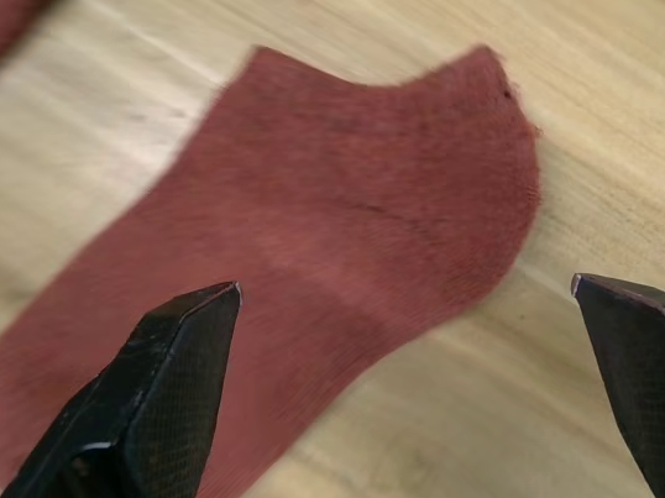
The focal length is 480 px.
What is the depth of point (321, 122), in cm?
13.7
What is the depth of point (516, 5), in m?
0.141
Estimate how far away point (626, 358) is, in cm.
8.4
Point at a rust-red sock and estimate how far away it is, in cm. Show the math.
Pixel: (307, 256)
Endpoints: (154, 187), (361, 372)
Size in the image = √((361 - 154)² + (372 - 187)²) = 278 px
True size ≈ 8.2 cm
Distance from the camera = focal length · true size / size in the image = 480 · 8.2 / 278 = 14.2 cm
